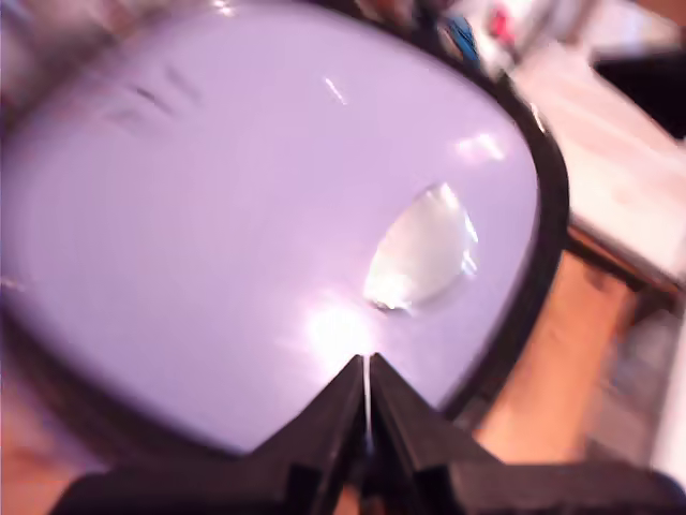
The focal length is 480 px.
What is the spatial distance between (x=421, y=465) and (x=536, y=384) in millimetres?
319

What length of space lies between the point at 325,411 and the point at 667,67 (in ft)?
1.16

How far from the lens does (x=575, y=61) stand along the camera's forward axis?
94.7cm

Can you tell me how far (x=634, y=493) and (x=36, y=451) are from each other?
34.7 centimetres

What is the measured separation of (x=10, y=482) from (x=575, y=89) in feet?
3.24

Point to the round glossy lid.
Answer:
(247, 215)

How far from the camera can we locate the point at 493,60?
1057 mm

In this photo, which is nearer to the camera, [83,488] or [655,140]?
[83,488]

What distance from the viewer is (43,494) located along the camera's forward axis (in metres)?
0.29

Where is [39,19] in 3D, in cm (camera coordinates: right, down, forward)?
(-25.0, -19.2, 39.3)

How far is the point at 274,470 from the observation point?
58mm

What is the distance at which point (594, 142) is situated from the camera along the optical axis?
2.797 ft

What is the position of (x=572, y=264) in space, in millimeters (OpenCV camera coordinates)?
(196, 7, 424)

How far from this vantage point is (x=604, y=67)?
35.7 cm

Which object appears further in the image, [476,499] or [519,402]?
[519,402]

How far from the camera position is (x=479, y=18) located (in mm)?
1116

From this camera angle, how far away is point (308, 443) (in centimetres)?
8.5

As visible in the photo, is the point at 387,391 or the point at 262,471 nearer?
the point at 262,471
